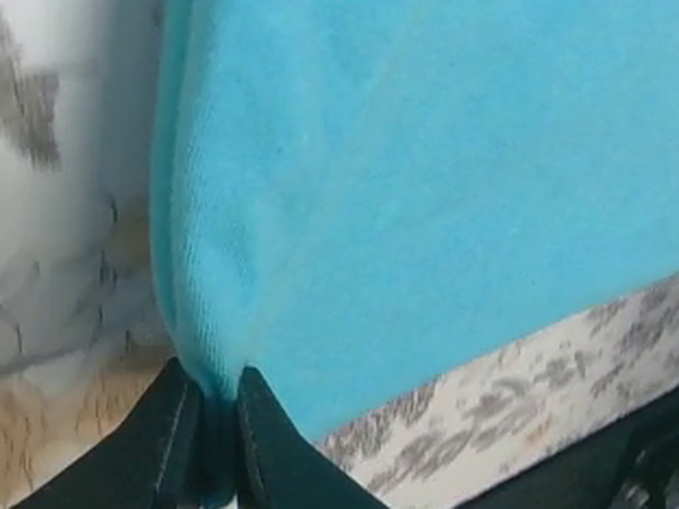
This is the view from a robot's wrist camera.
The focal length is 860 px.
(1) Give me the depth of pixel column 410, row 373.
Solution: 20.3 centimetres
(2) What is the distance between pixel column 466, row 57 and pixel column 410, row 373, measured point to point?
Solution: 7.7 centimetres
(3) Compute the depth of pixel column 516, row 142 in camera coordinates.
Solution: 18.4 centimetres
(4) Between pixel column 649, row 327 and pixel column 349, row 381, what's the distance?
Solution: 18.6 centimetres
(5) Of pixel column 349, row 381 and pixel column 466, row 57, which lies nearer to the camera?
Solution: pixel column 466, row 57
